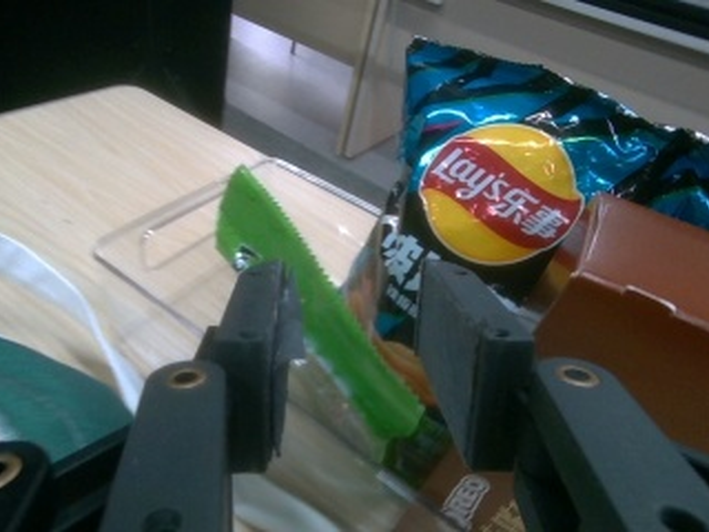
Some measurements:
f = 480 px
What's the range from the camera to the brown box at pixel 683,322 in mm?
About 106 mm
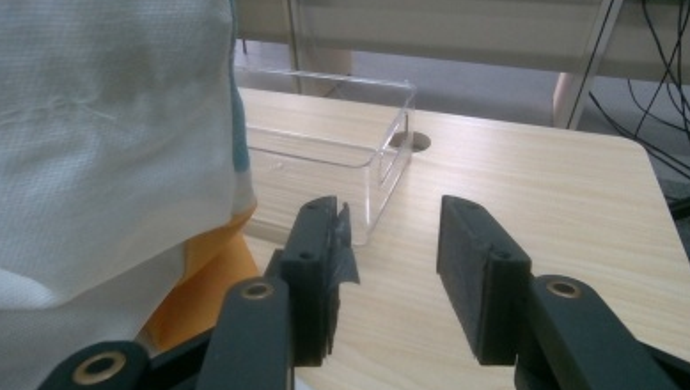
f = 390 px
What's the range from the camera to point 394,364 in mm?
About 239 mm
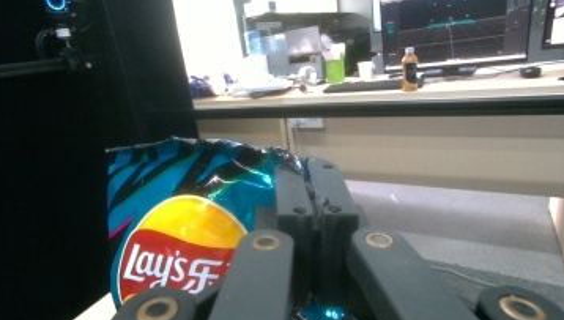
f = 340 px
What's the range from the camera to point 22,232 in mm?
About 1109 mm
